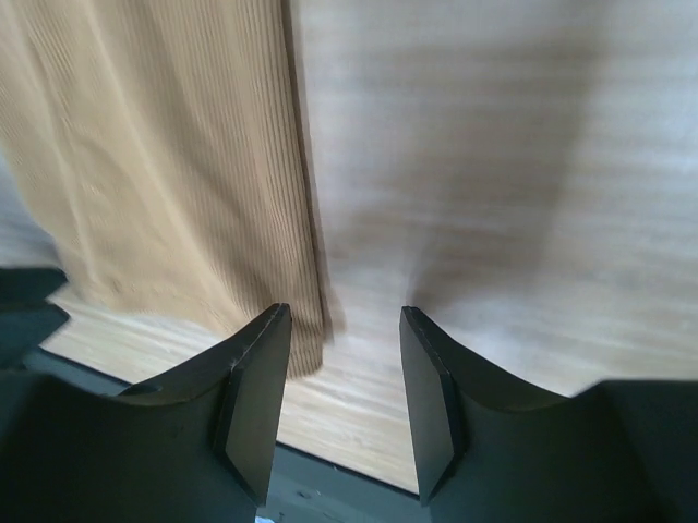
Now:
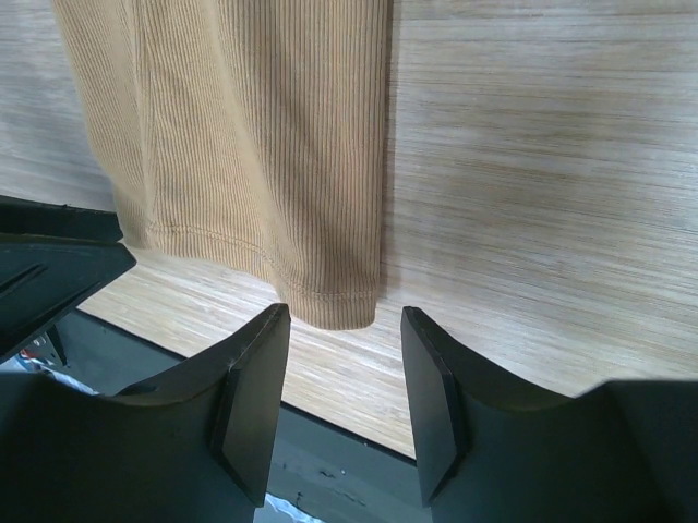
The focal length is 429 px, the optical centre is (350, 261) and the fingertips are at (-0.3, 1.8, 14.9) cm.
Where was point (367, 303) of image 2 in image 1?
[313, 350]
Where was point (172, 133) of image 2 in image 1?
[102, 198]
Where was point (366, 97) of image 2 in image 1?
[284, 163]
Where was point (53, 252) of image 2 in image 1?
out of view
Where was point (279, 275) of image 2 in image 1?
[224, 327]
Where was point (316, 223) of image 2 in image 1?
[251, 280]
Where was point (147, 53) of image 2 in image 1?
[64, 125]
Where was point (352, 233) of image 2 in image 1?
[289, 287]
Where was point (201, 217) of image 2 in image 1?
[142, 273]
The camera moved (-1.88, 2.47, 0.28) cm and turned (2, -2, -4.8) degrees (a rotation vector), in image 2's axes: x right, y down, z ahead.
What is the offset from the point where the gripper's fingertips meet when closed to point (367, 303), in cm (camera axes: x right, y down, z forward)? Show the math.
Same point in image 1: (313, 350)
Lens distortion: small
Without the rotation = (313, 350) rotated by (-2, 2, 4.8) degrees = (320, 363)
Disparity in y = 363 - 303 = 60 px
Pixels from centre = 363 - 261 = 102 px
Depth = (focal length * move down - pixels from centre * move ahead) / disparity = (429 * 2.47 - 102 * 0.28) / 60 = (1059.63 - 28.56) / 60 = 1031.07 / 60 = 17.2 cm
Right of the camera = (x - centre x) * depth / focal length = (367 - 350) * 17.2 / 429 = 0.7 cm
Down from the camera = (y - centre y) * depth / focal length = (303 - 261) * 17.2 / 429 = 1.7 cm
Offset = (right, down, depth) - fingertips = (0.7, 1.7, 17.2) - (-0.3, 1.8, 14.9) = (1.0, -0.1, 2.3) cm
Is that point where the fingertips would close? no
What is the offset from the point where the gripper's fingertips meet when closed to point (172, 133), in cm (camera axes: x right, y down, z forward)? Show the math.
Same point in image 1: (102, 198)
Lens distortion: small
Without the rotation = (102, 198) rotated by (-2, 2, 4.8) degrees = (128, 195)
Disparity in y = 195 - 133 = 62 px
Pixels from centre = 195 - 261 = -66 px
Depth = (focal length * move down - pixels from centre * move ahead) / disparity = (429 * 2.47 - (-66) * 0.28) / 62 = (1059.63 - (-18.48)) / 62 = 1078.11 / 62 = 17.4 cm
Right of the camera = (x - centre x) * depth / focal length = (172 - 350) * 17.4 / 429 = -7.2 cm
Down from the camera = (y - centre y) * depth / focal length = (133 - 261) * 17.4 / 429 = -5.2 cm
Offset = (right, down, depth) - fingertips = (-7.2, -5.2, 17.4) - (-0.3, 1.8, 14.9) = (-6.9, -7.0, 2.5) cm
Is that point where the fingertips would close? no
